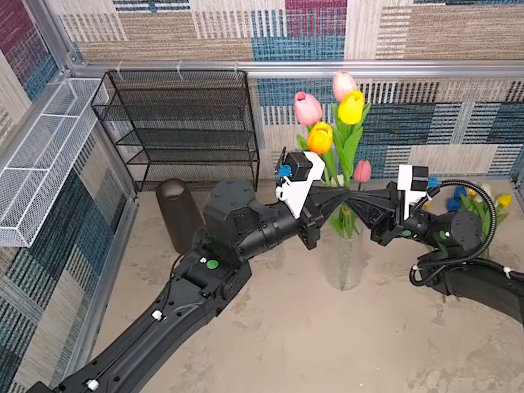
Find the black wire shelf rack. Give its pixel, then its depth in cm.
(194, 128), 113.0 cm
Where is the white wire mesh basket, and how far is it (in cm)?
(9, 210), 71.4 cm
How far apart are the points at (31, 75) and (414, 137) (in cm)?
94.4
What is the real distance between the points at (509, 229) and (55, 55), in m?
1.216
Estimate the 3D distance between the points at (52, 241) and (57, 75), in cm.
37.7
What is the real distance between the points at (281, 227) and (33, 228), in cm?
44.0
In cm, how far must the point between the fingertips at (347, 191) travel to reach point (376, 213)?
8.4
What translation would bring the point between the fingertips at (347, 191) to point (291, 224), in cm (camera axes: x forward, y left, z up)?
-5.7, 8.6, -5.2
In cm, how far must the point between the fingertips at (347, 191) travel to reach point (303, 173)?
12.5
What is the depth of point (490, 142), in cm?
120.1
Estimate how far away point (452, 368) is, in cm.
88.1
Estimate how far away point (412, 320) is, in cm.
95.1
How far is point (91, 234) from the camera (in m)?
1.052
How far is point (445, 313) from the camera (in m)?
0.970
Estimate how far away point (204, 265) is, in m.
0.539
